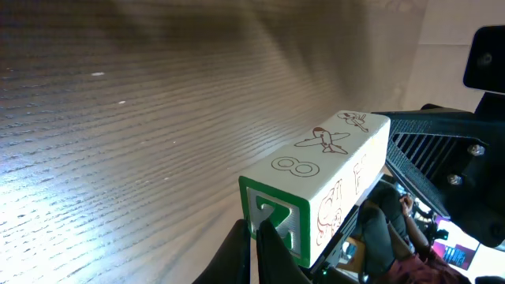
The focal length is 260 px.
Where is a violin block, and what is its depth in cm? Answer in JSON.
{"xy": [304, 184], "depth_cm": 9.3}
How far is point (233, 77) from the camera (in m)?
0.19
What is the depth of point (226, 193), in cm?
22.3
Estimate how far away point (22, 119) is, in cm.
10.5
